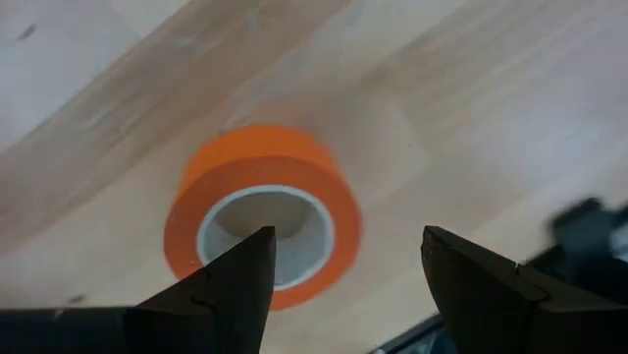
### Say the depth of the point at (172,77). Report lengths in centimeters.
9.5

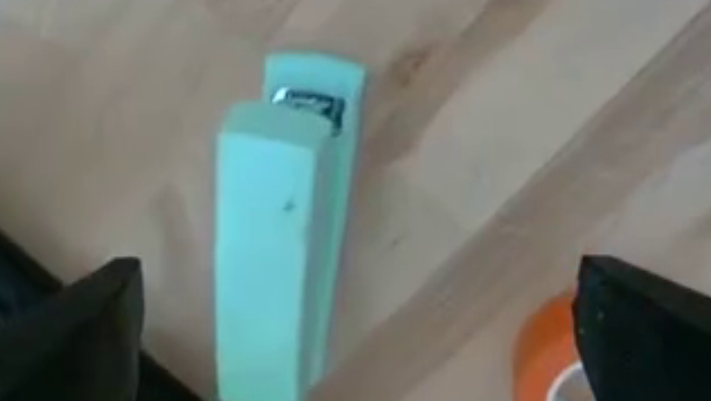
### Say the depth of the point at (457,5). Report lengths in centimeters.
22.4

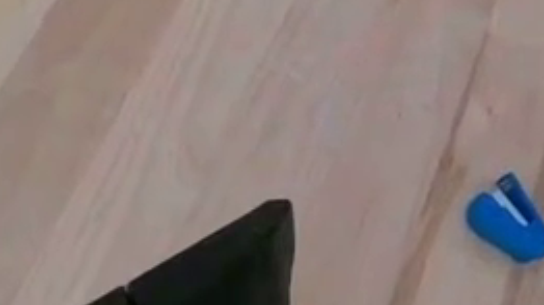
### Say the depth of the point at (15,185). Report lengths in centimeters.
29.9

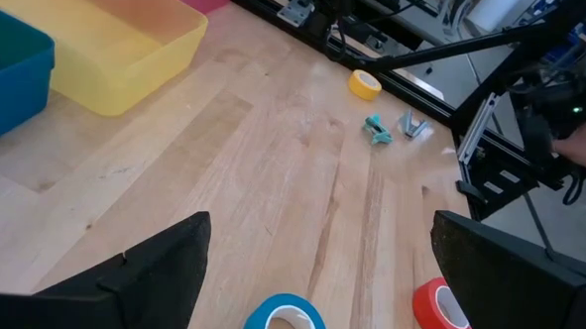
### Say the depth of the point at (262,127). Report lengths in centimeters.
42.0

